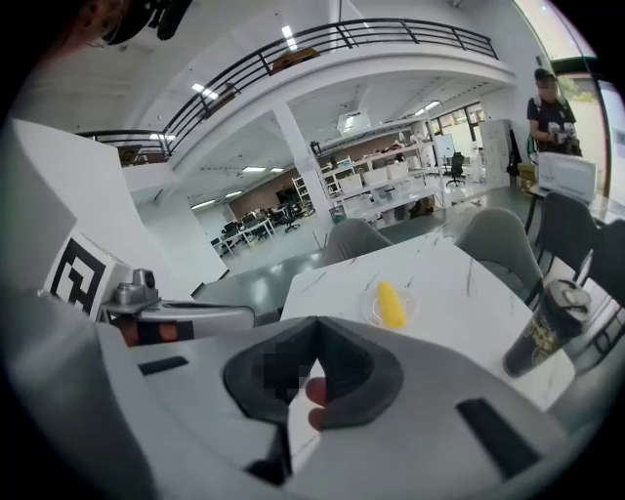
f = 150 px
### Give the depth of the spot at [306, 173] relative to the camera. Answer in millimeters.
2044 mm

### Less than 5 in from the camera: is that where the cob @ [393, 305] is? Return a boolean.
False

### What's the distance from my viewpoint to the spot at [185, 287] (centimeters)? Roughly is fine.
311 cm

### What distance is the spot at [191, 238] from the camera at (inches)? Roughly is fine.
140 in

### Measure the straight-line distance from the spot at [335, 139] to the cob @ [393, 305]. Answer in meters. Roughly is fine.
2.29 m

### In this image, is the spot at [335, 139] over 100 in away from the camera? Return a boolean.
False

